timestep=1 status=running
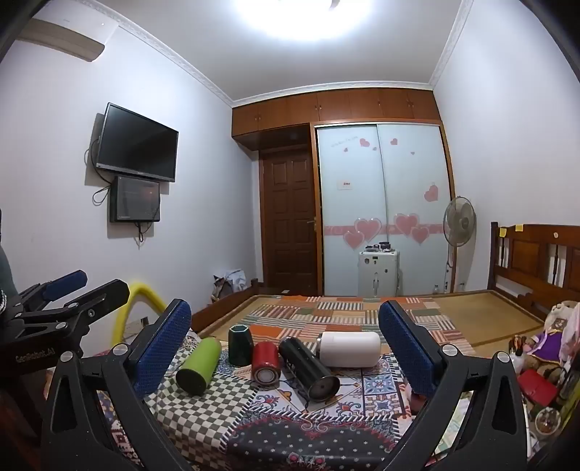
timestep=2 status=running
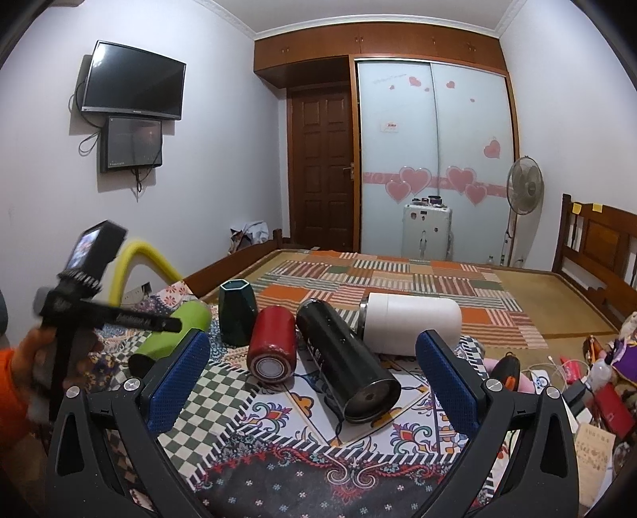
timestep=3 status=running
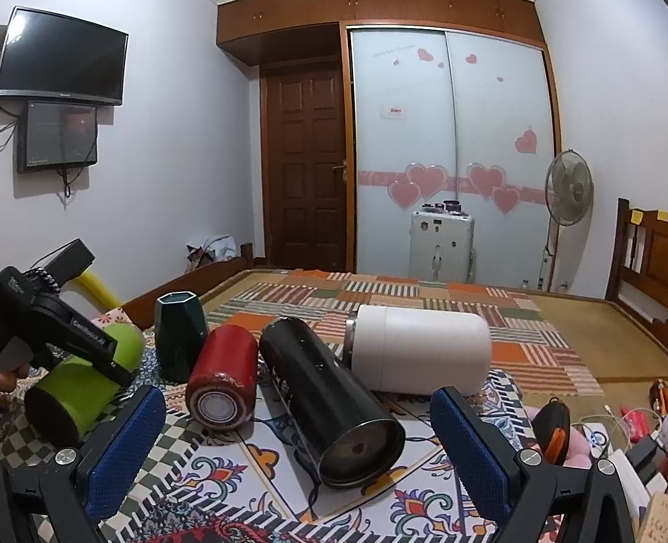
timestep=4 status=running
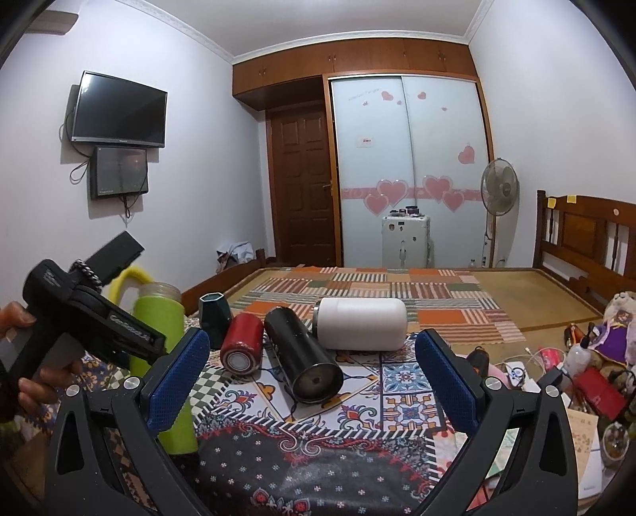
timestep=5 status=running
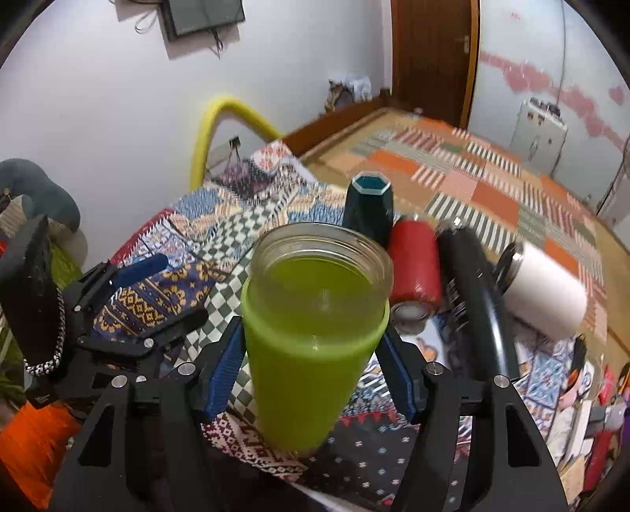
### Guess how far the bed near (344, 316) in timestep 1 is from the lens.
1.19m

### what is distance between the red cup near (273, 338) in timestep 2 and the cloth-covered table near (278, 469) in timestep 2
0.15m

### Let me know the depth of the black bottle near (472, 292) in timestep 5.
0.20m

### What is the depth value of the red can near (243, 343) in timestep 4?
0.31m

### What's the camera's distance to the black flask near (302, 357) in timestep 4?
0.27m

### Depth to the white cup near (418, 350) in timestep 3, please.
0.26m

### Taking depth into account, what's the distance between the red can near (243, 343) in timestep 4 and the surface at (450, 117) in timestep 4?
2.43m

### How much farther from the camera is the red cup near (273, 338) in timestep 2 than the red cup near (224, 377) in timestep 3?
0.05m

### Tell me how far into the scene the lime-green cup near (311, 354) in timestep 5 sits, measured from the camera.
0.08m

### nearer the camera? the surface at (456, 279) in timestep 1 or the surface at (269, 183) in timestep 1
the surface at (456, 279) in timestep 1

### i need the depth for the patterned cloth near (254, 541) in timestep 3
0.13m

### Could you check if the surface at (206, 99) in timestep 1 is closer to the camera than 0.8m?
no

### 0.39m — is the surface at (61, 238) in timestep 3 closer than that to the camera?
no

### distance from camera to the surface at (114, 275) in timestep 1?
1.09m

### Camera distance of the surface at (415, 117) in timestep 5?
1.04m

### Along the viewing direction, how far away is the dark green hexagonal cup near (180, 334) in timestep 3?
0.30m

